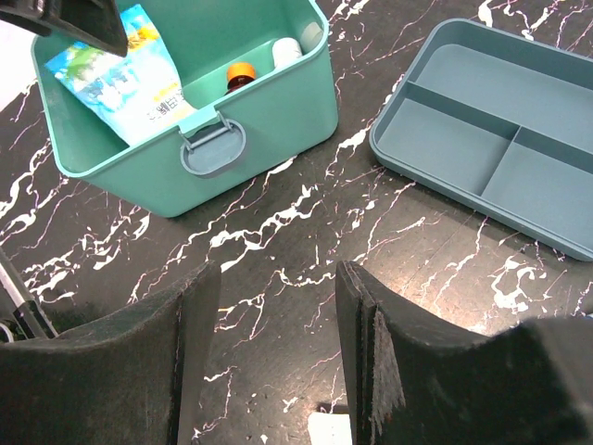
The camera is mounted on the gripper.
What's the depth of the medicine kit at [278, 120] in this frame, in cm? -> Maybe 28.6cm.
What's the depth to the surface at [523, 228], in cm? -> Close to 28.2cm.
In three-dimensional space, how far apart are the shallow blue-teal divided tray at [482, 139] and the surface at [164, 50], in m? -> I get 0.296m.
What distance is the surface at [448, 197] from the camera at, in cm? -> Roughly 31.0cm from the viewpoint.
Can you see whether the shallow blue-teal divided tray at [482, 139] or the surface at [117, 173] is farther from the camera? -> Looks like the shallow blue-teal divided tray at [482, 139].
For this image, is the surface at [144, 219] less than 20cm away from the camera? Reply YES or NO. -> NO.
